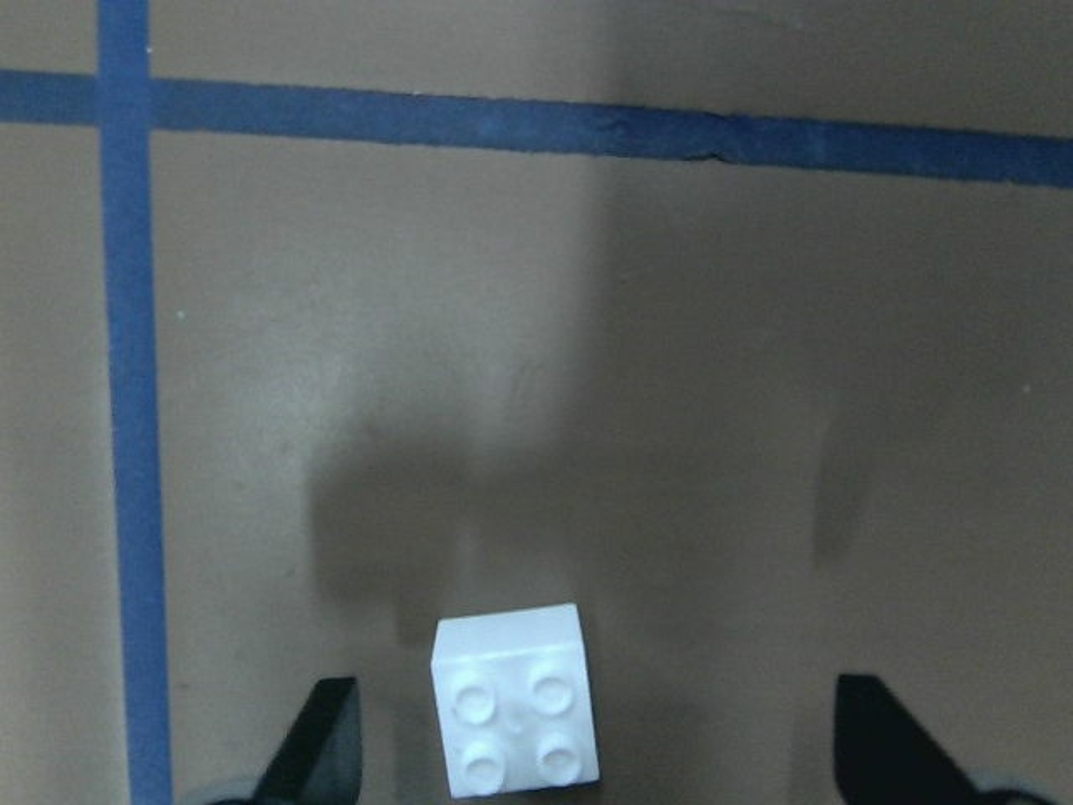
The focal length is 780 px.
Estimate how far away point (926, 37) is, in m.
0.16
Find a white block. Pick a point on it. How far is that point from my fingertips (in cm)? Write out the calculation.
Where the fingertips would meet: at (601, 684), depth ≈ 16.0 cm
White block: at (508, 669), depth ≈ 16.8 cm
Forward = object depth - fingertip depth = 16.8 - 16.0 = 0.8 cm
Right of the fingertips ≈ -1.9 cm
Down from the fingertips ≈ 0.0 cm
Straight-line distance = sqrt(forward^2 + right^2 + down^2) = sqrt(0.8^2 + (-1.9)^2 + 0.0^2) = 2.1 cm
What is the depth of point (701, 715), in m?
0.19
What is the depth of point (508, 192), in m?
0.17
